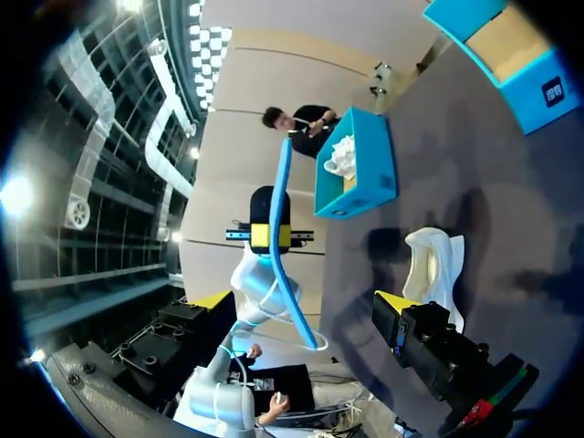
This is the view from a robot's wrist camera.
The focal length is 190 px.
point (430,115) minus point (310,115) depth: -1.19 m.
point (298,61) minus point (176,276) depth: -3.26 m.
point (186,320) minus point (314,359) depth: -1.84 m.
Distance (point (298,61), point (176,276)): 6.16 m.
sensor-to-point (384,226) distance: 0.56 m.
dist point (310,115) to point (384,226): 1.43 m.
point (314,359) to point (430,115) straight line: 2.47 m.
